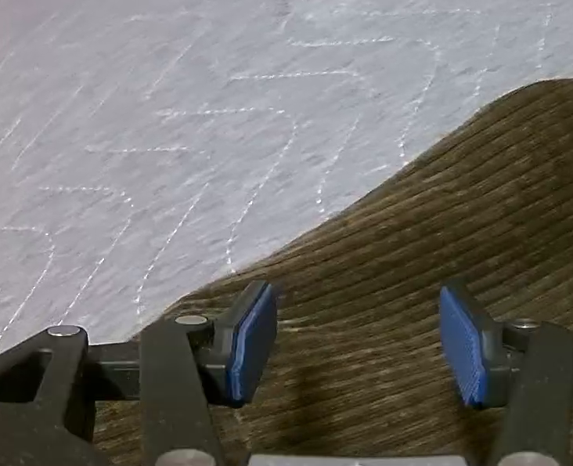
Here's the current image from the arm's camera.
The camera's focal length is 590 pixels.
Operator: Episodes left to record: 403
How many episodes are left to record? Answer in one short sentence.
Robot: There are 403 episodes left to record.
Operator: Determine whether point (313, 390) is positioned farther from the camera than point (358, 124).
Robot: No
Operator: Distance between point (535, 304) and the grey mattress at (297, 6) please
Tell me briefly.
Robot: Roughly 295 mm in a straight line.
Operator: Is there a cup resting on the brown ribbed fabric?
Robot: No, there isn't.
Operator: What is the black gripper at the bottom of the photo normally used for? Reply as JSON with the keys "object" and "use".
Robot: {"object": "gripper", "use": "grasping and holding things"}
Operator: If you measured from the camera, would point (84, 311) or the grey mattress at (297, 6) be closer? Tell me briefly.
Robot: That's point (84, 311).
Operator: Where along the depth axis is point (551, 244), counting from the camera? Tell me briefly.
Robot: Somewhere near 211 mm.
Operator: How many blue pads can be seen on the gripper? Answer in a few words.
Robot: Two blue pads.
